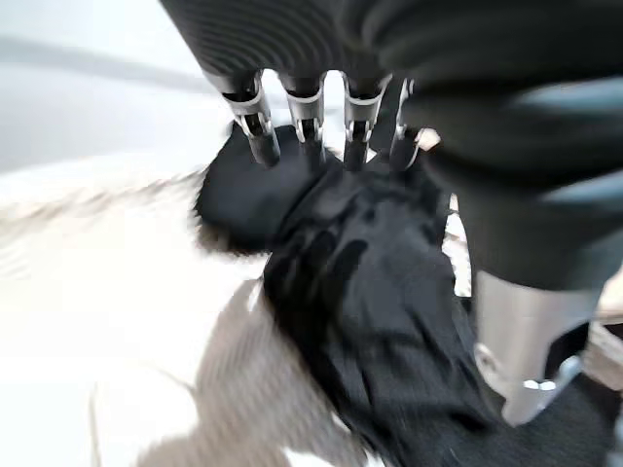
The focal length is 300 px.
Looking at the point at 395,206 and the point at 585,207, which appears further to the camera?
the point at 395,206

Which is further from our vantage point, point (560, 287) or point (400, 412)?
point (400, 412)

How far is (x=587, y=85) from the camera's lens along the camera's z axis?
45 mm

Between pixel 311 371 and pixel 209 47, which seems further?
pixel 311 371

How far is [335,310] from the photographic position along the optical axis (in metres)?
0.219

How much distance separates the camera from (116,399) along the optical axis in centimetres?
18.4

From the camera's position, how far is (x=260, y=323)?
22.8 centimetres

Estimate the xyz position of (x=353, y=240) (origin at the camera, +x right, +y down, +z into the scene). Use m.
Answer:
(0.029, -0.008, 0.245)

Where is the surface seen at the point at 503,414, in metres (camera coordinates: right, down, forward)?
(0.062, 0.055, 0.102)

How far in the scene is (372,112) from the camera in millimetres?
141

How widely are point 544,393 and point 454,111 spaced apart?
0.280 ft

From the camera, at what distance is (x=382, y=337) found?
205 millimetres

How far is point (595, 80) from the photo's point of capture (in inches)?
1.78

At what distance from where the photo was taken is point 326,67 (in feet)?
0.250

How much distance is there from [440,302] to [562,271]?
0.539 ft

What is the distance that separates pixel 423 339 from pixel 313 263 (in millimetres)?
95

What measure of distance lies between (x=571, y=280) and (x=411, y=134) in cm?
10.5
